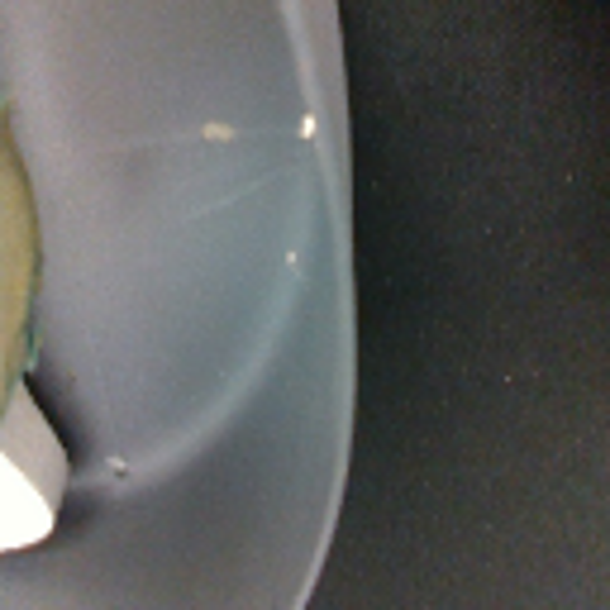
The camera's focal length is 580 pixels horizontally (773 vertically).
Along the camera's viewing axis, the dark tabletop near (488, 288) is 10 cm out.
The straight-line distance between the spot at (407, 416) and the dark tabletop near (488, 288) is 2 cm.
The spot at (121, 340) sits 10 cm from the camera.
